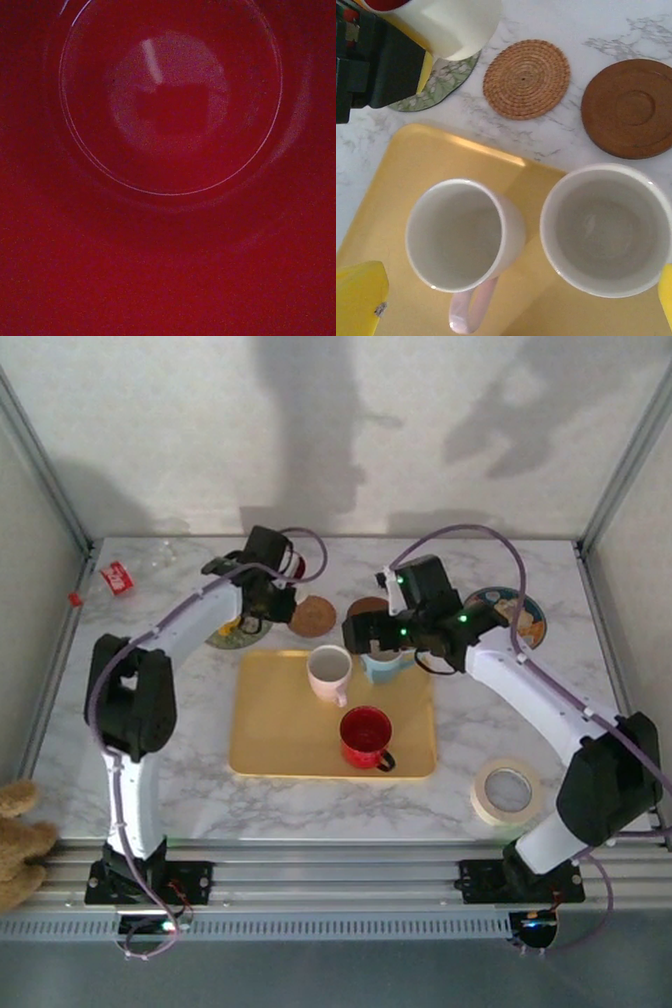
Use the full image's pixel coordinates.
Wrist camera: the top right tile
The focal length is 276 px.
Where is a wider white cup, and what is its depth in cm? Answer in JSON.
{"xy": [609, 228], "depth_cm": 26.0}
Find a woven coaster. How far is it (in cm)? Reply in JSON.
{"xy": [526, 78], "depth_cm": 33.1}
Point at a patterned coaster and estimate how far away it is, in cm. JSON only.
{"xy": [448, 80], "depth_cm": 36.4}
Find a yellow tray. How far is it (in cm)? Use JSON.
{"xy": [374, 182], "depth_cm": 34.5}
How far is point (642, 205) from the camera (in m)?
0.207
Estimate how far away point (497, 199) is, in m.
0.197
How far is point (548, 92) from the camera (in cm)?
31.8
